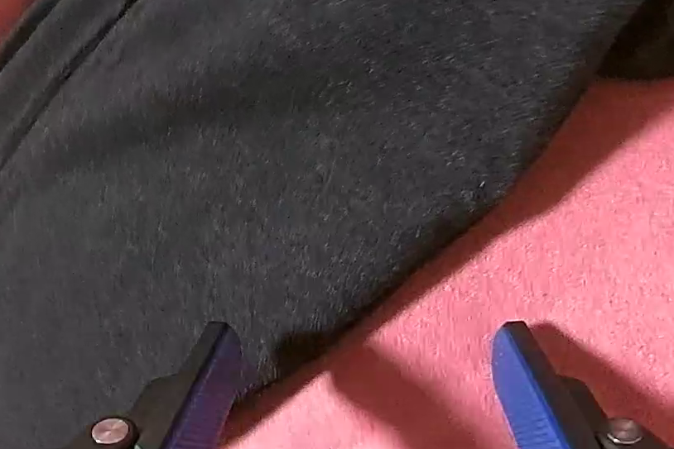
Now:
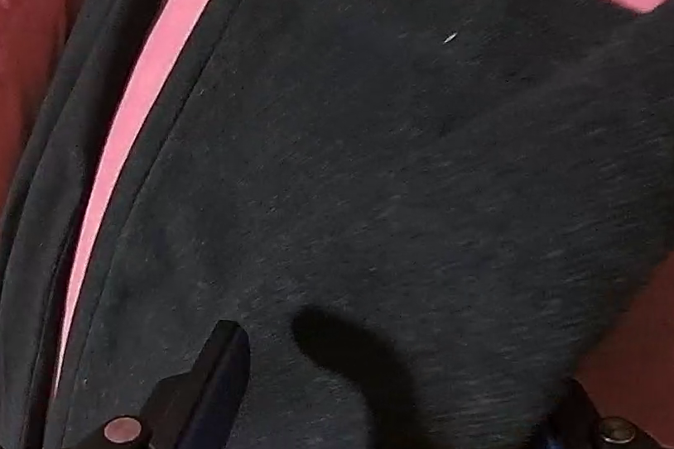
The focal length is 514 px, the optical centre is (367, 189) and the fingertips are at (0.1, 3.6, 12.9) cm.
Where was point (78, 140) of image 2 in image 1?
out of view
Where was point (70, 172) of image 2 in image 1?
out of view
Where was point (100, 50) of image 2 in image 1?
out of view
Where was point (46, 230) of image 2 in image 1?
[67, 37]
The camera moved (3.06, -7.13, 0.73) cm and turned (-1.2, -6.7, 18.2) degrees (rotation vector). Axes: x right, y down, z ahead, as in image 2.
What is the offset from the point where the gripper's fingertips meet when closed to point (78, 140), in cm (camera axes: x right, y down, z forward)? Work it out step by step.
Same point in image 1: out of view, so can't triangulate
Depth ≈ 27.6 cm
Right of the camera ≈ -17.6 cm
Down from the camera ≈ -3.0 cm
Offset = (right, down, depth) − fingertips = (-17.6, -3.0, 27.6) − (0.1, 3.6, 12.9) = (-17.7, -6.6, 14.7) cm
If I closed now, would that point be between the fingertips? no
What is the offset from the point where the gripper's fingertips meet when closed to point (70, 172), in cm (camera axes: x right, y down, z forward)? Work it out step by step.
Same point in image 1: out of view, so can't triangulate
Depth ≈ 28.2 cm
Right of the camera ≈ -18.5 cm
Down from the camera ≈ -1.1 cm
Offset = (right, down, depth) − fingertips = (-18.5, -1.1, 28.2) − (0.1, 3.6, 12.9) = (-18.6, -4.7, 15.3) cm
If I closed now, would that point be between the fingertips? no
